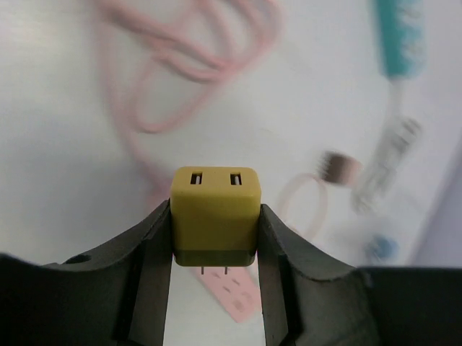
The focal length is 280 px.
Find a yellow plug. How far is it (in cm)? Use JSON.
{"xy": [214, 200], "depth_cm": 12.0}
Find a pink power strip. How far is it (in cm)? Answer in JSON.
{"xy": [234, 288], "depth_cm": 30.9}
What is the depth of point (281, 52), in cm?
29.1
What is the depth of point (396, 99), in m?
0.433
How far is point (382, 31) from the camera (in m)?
0.369
